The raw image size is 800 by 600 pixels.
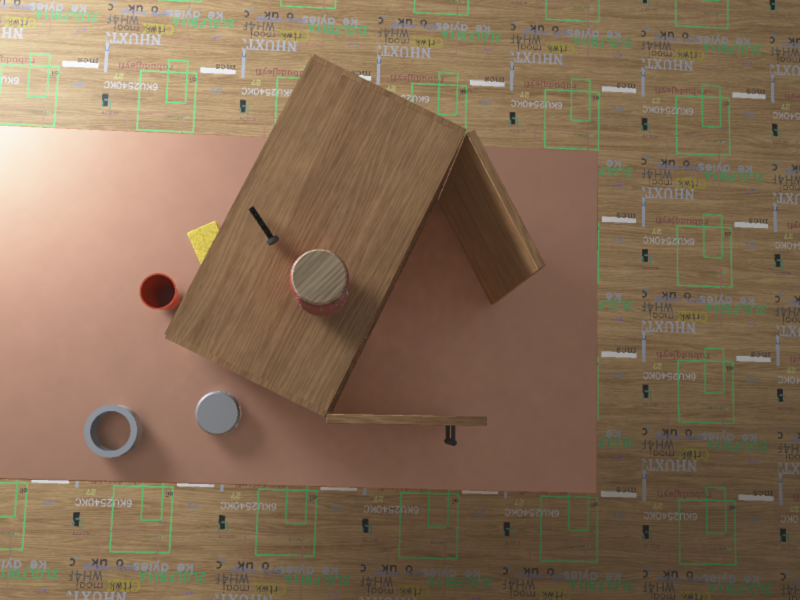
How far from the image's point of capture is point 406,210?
1446mm

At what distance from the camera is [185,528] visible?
245.0cm

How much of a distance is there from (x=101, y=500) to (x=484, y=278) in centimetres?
123.8

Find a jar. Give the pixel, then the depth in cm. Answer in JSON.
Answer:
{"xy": [320, 282], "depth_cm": 128.7}

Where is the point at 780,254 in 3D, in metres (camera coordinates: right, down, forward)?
(1.049, -0.125, 2.625)

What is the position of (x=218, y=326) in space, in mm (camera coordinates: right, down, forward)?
(-269, 39, 1410)

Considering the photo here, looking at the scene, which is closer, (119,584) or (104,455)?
(104,455)

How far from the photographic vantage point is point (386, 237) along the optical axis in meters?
1.439

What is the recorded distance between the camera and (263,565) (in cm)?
244.9

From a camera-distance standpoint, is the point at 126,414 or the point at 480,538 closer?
the point at 126,414

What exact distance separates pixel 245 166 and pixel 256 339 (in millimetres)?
619

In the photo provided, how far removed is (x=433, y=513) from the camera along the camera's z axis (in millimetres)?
2489

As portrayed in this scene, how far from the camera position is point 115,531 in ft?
8.004

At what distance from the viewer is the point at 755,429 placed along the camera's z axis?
256.2 centimetres

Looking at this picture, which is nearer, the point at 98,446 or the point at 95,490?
the point at 98,446

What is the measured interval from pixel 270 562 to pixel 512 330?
990 millimetres

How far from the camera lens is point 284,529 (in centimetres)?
246.3

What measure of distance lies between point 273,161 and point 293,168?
3.2 cm
